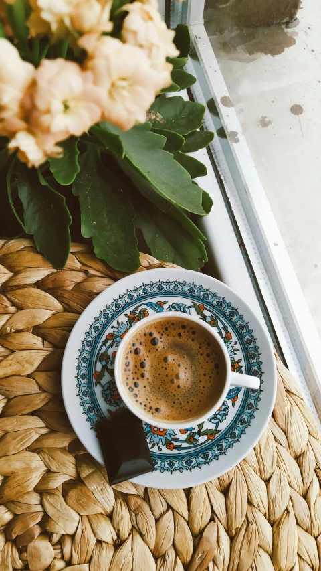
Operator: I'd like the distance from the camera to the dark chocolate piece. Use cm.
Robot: 31.8 centimeters.
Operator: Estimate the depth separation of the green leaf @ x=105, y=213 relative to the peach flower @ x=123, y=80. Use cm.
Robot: 10.0 centimeters.
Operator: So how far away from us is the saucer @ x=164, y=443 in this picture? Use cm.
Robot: 34.0 centimeters.
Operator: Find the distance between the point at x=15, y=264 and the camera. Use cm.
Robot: 35.7 centimeters.
